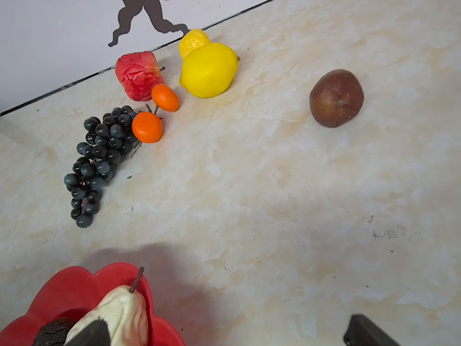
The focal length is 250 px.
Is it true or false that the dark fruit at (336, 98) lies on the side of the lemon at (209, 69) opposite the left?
true
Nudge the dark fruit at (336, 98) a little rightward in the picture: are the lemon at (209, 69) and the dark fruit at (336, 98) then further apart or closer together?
further apart
